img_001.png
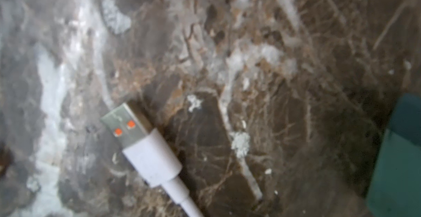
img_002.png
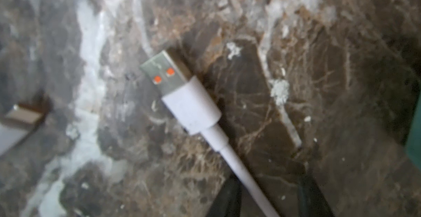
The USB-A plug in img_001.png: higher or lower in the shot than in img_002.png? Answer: lower
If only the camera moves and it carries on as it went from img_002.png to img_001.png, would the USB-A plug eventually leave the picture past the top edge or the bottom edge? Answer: the bottom edge
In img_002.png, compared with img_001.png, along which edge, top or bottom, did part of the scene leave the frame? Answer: top
